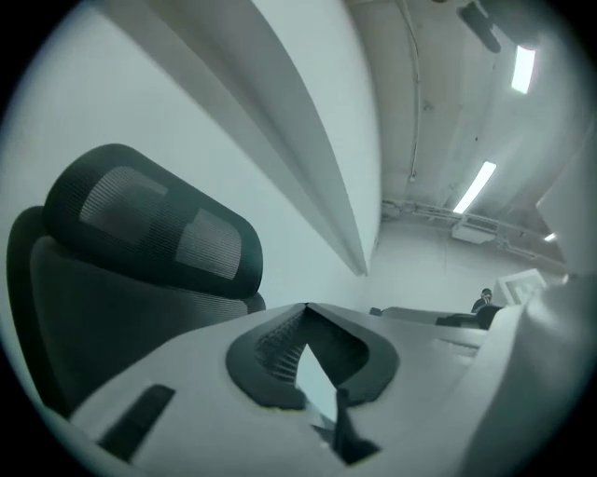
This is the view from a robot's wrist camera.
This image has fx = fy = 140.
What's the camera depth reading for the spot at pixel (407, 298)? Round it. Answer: Approx. 250 cm
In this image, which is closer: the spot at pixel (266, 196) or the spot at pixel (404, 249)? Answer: The spot at pixel (266, 196)
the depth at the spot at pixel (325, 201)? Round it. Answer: Approx. 77 cm
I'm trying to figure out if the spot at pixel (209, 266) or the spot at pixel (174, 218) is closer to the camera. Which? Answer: The spot at pixel (174, 218)
